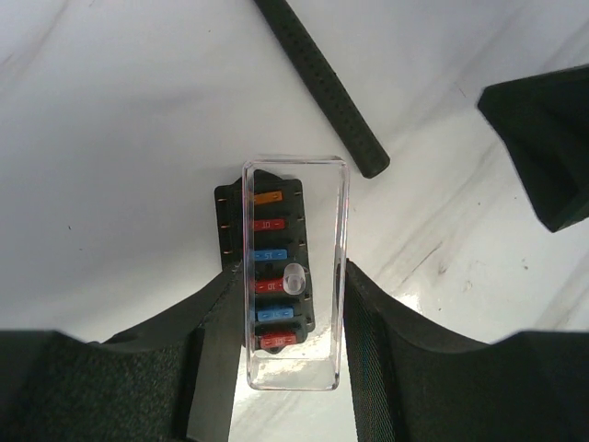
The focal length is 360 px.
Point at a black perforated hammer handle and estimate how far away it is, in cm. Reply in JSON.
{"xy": [324, 85], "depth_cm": 20.7}
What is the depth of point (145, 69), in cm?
20.4
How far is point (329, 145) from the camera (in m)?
0.225
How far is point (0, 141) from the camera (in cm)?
19.6
